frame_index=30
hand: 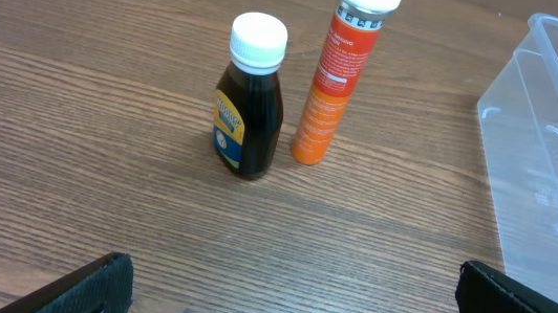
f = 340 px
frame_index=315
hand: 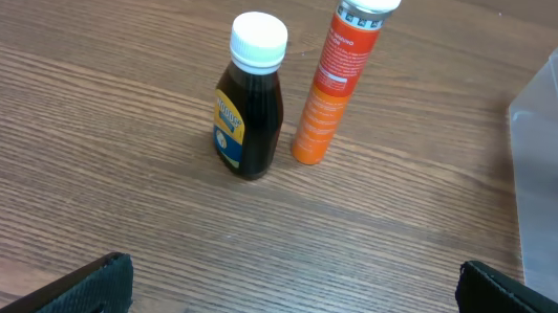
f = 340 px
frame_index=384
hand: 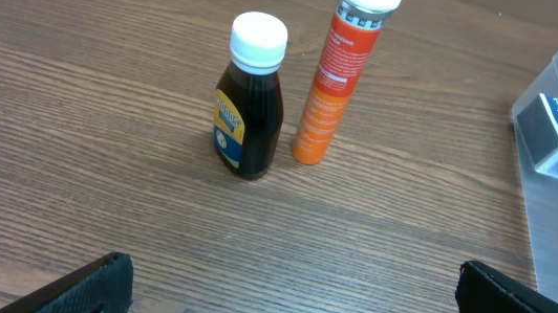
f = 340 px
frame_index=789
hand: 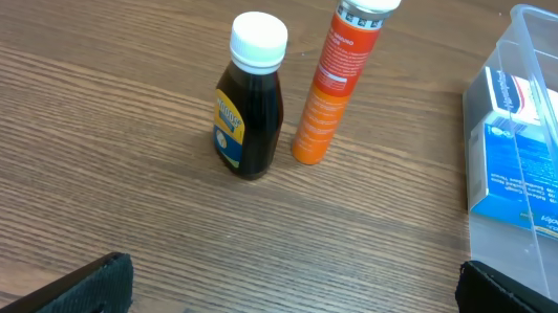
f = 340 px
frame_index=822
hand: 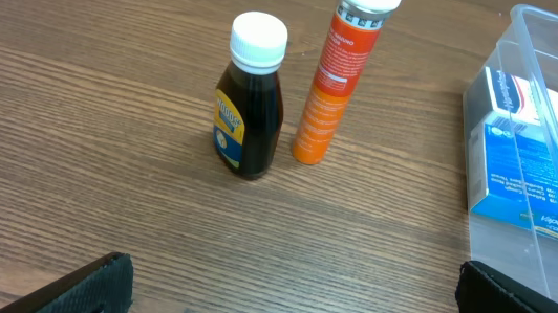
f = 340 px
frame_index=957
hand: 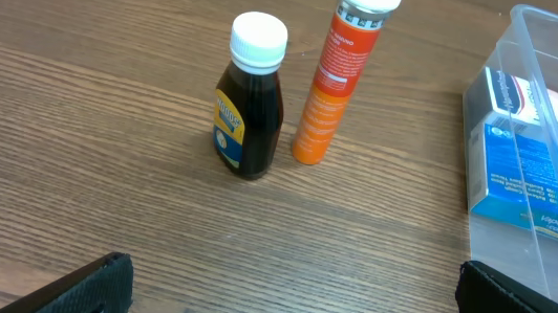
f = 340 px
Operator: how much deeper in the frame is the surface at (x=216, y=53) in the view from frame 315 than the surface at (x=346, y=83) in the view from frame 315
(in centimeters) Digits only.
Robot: 13.0
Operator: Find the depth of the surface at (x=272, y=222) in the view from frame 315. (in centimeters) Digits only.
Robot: 23.5
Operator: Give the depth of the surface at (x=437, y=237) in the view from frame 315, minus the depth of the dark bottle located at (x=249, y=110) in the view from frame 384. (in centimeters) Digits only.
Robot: 4.8
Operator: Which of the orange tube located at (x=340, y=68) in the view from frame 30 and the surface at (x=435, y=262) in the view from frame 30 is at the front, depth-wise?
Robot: orange tube located at (x=340, y=68) in the view from frame 30
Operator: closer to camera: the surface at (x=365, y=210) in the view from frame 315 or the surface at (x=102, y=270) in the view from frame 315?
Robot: surface at (x=102, y=270) in the view from frame 315
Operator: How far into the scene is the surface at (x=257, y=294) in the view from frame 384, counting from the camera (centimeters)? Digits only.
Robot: 20.4
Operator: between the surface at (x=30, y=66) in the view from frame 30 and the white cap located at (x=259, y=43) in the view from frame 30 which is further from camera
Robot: surface at (x=30, y=66) in the view from frame 30
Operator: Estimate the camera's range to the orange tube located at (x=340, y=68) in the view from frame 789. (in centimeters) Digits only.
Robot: 19.7
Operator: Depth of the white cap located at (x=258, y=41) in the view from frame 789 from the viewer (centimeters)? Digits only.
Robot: 17.2
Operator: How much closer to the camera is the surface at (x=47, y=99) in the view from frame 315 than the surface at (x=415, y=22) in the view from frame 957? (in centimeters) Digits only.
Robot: 18.7
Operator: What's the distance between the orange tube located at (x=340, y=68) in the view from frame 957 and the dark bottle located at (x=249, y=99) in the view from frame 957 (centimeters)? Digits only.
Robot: 5.6
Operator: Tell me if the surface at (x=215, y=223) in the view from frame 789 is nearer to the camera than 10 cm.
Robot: No.
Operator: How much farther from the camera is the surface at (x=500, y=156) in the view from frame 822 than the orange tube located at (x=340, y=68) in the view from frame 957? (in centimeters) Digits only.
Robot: 7.0
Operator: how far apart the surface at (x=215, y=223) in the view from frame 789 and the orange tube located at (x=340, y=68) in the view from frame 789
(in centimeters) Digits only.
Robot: 12.7
